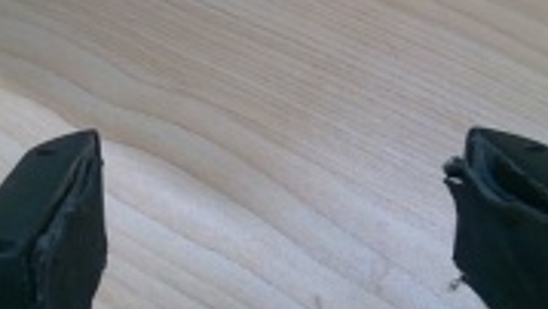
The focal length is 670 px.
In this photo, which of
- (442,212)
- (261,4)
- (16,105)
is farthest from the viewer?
(261,4)

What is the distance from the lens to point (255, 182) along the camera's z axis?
0.682 ft

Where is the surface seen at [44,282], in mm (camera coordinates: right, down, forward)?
(-25, 14, 71)

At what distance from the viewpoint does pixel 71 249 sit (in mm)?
83

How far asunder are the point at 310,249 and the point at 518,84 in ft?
0.307

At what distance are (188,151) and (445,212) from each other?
81 millimetres

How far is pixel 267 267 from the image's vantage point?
0.192m

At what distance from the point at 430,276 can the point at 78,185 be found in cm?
12.7

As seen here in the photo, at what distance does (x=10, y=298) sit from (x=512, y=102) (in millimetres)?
191

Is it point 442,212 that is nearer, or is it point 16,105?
point 442,212

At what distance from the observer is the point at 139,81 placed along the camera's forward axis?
23.1 centimetres

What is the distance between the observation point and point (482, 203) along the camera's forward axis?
9.4 centimetres

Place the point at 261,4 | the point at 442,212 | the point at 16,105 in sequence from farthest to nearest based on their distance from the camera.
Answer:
the point at 261,4 > the point at 16,105 > the point at 442,212

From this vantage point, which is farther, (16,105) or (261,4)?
(261,4)

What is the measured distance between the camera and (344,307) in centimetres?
18.6

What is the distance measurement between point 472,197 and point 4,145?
6.63 inches

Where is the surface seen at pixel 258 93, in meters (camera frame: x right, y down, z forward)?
(-0.006, -0.021, 0.226)

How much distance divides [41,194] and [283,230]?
0.123 metres

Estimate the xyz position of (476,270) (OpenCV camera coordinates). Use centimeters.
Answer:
(2.8, 1.6, 9.8)

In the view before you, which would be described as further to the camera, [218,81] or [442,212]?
[218,81]

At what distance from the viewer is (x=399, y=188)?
0.676 ft

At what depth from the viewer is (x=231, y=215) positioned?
0.660 feet

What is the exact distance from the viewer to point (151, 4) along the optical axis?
251 mm
